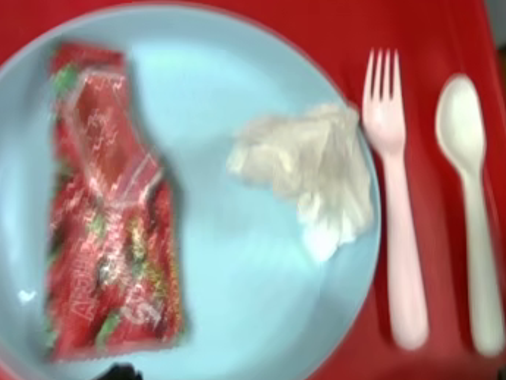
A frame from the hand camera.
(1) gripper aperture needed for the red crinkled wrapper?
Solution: 1.9 inches
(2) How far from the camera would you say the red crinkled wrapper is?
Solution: Roughly 8.0 inches.
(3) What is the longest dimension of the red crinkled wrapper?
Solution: 5.2 inches or so.
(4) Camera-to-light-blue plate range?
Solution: About 9.2 inches.
